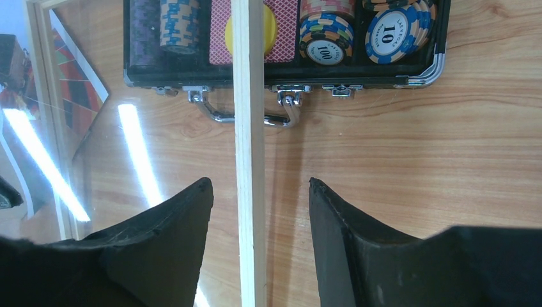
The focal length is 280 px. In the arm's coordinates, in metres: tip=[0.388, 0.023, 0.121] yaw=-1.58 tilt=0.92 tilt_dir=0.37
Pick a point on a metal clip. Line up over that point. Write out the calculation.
Metal clip: at (341, 91)
Going straight down, the gripper lands at: (315, 167)
Error right in the image ≈ 0.031 m
Error up in the image ≈ 0.058 m
Image right, in the arm's axes = (cos(yaw), sin(yaw)) = (cos(-1.58), sin(-1.58)) = (-0.009, -1.000)
Image up, in the arm's axes = (-sin(yaw), cos(yaw)) = (1.000, -0.009)
Move = error right × image right + error up × image up = 0.031 × (-0.009, -1.000) + 0.058 × (1.000, -0.009) = (0.058, -0.032) m
Target = tip + move = (0.388, 0.023) + (0.058, -0.032) = (0.446, -0.009) m
Length of the move = √(0.058² + (-0.032)²) = 0.066 m
Lined up before moving (within 0.02 m)? 0.066 ≥ 0.02, so no
